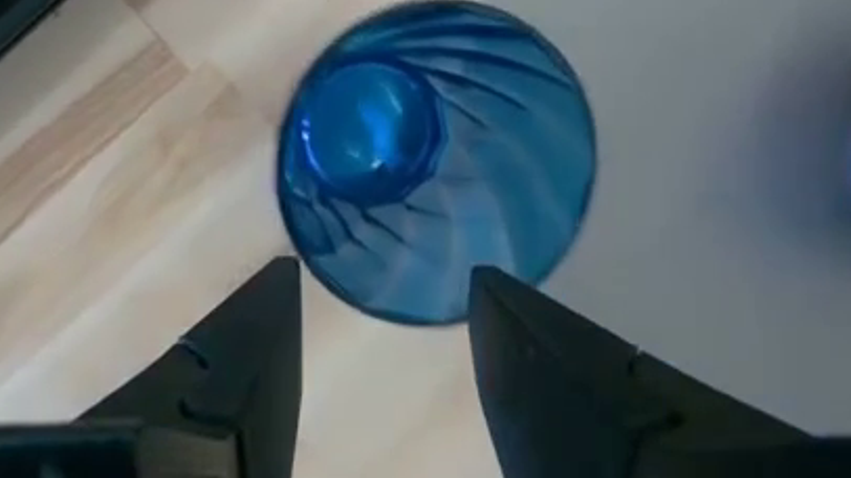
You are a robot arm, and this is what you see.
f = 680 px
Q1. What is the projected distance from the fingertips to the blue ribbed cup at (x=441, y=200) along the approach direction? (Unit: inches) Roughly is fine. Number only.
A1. 3

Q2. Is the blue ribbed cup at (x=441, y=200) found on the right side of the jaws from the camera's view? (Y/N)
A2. Y.

